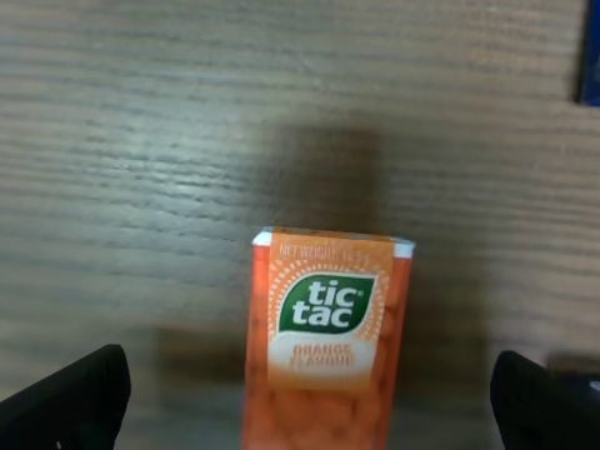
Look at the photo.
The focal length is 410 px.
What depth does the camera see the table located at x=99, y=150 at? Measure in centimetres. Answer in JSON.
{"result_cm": 9.9}

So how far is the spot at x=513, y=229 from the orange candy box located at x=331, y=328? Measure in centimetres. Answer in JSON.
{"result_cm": 6.0}

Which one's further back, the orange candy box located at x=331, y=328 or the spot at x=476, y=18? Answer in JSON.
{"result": "spot at x=476, y=18"}

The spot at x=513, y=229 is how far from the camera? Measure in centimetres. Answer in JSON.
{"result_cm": 10.6}

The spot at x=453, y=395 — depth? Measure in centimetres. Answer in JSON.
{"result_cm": 10.9}

